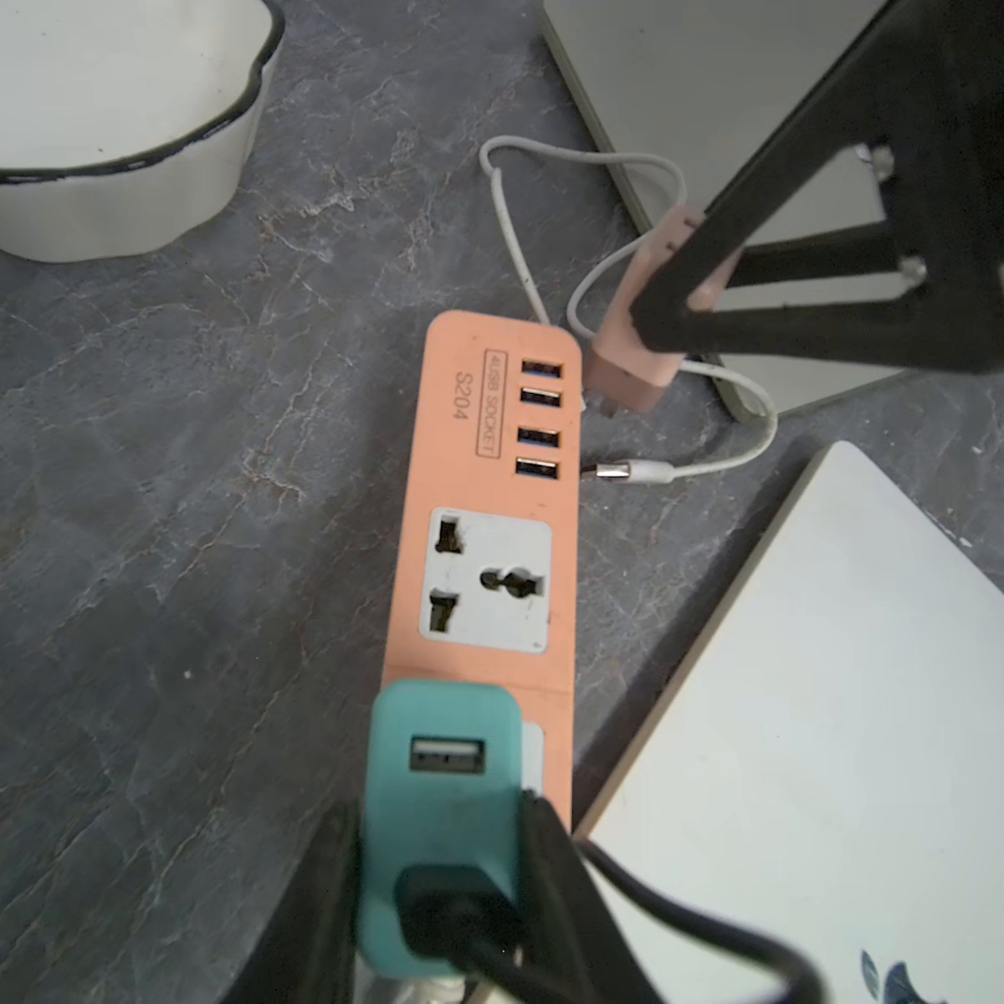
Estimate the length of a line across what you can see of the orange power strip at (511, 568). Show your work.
True span: about 4.8 cm
Edge pixels: (397, 565), (576, 570)
Span in pixels = sqrt((576 - 397)^2 + (570 - 565)^2) = 179 px
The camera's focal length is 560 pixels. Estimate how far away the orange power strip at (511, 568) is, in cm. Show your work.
Depth = focal length * true span / span in pixels = 560 * 4.8 / 179 = 15.0 cm
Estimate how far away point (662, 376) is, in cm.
17.0
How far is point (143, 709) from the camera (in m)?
0.15
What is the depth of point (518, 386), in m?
0.17
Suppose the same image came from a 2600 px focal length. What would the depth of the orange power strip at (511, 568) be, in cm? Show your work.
Depth = focal length * true span / span in pixels = 2600 * 4.8 / 179 = 69.7 cm
